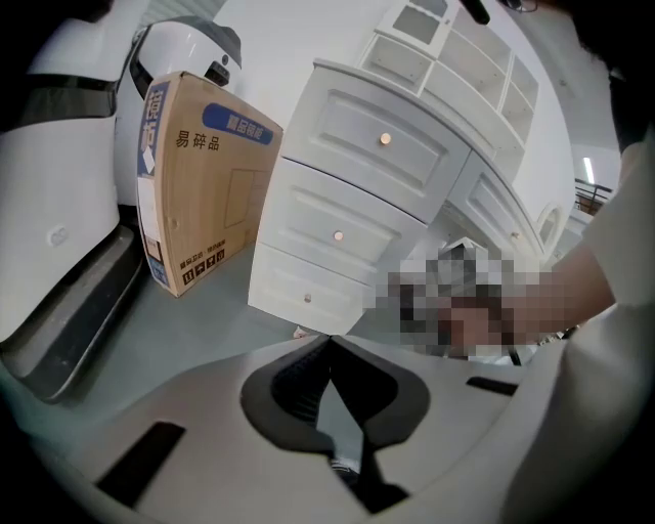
**Point to a brown cardboard box.**
(200, 194)

